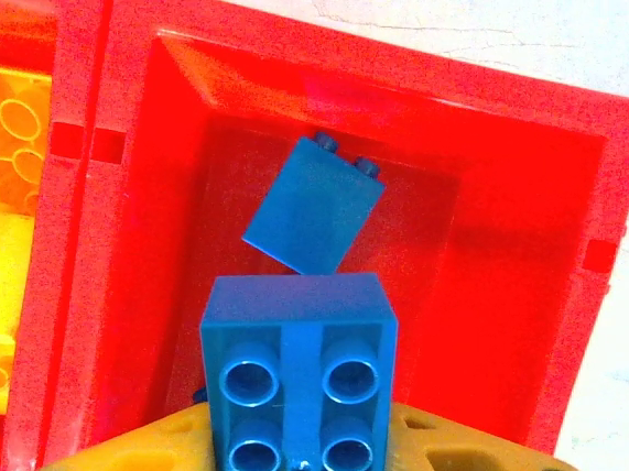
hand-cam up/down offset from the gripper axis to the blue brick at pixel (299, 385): Up: 0.9 in
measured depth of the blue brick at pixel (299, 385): 2.8 in
